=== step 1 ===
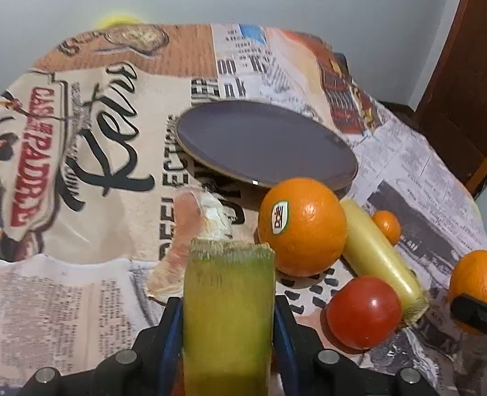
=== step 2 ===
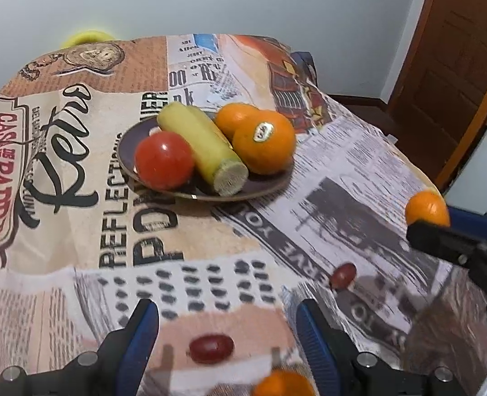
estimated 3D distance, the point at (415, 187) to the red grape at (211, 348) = 35.0cm
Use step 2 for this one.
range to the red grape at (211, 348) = 15.1cm
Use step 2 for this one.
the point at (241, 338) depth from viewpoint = 17.0cm
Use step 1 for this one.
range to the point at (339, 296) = 15.5cm
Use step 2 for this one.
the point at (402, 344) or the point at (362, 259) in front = The point at (402, 344)
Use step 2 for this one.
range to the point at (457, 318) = 20.4cm
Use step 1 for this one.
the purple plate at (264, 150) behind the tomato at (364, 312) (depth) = 15.0cm
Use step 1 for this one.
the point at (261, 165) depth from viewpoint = 26.8cm
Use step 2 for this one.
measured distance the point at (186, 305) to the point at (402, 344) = 17.8cm
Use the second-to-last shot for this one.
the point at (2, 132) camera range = 22.4cm
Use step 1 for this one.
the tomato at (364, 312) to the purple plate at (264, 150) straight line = 19.4cm
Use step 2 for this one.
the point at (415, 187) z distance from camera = 34.9cm
